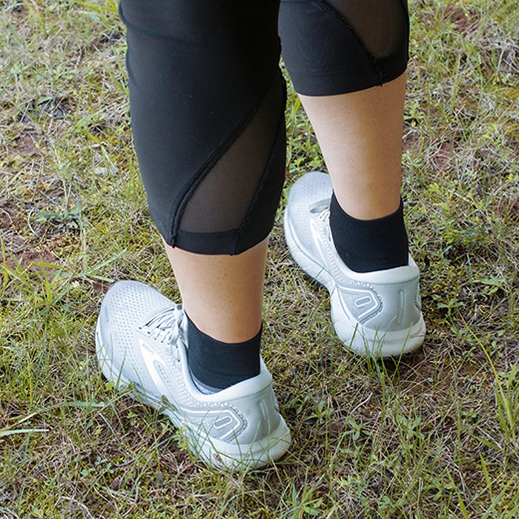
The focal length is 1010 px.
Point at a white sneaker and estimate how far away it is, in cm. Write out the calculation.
Location: (171, 386)
Opposite edges: (101, 305), (274, 458)
Apparent size = sqrt((274 - 101)^2 + (458 - 305)^2) = 231 px
Real size: about 23.6 cm
Distance from the camera = focal length * real size / apparent size = 1010 * 23.6 / 231 = 103.2 cm
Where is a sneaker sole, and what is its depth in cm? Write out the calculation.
Location: (198, 437)
Opposite edges: (101, 371), (270, 462)
Apparent size = sqrt((270 - 101)^2 + (462 - 371)^2) = 192 px
Real size: about 19.2 cm
Distance from the camera = focal length * real size / apparent size = 1010 * 19.2 / 192 = 101.0 cm
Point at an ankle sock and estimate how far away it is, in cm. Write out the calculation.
Location: (369, 239)
Opposite edges: (329, 226), (408, 253)
Apparent size = sqrt((408 - 329)^2 + (253 - 226)^2) = 83 px
Real size: about 8.8 cm
Distance from the camera = focal length * real size / apparent size = 1010 * 8.8 / 83 = 107.1 cm
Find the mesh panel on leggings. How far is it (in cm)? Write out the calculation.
Location: (235, 174)
Opposite edges: (200, 232), (279, 84)
Apparent size = sqrt((279 - 200)^2 + (232 - 84)^2) = 168 px
Real size: about 13.9 cm
Distance from the camera = focal length * real size / apparent size = 1010 * 13.9 / 168 = 83.6 cm
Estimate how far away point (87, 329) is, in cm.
117.2
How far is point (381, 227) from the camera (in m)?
1.047
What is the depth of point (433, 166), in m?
1.342
